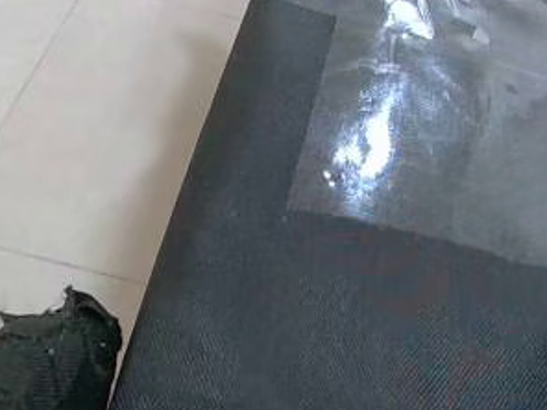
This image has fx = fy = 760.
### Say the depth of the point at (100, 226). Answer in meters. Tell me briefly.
Along the camera's viewing axis, the point at (100, 226) is 0.899 meters out.

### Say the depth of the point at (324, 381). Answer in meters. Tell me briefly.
Along the camera's viewing axis, the point at (324, 381) is 0.103 meters out.

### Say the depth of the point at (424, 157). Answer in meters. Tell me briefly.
Along the camera's viewing axis, the point at (424, 157) is 0.132 meters out.

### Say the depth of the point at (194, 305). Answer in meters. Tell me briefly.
Along the camera's viewing axis, the point at (194, 305) is 0.107 meters out.

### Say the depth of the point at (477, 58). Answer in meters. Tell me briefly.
Along the camera's viewing axis, the point at (477, 58) is 0.151 meters out.

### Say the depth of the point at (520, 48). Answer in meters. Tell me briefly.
Along the camera's viewing axis, the point at (520, 48) is 0.154 meters out.

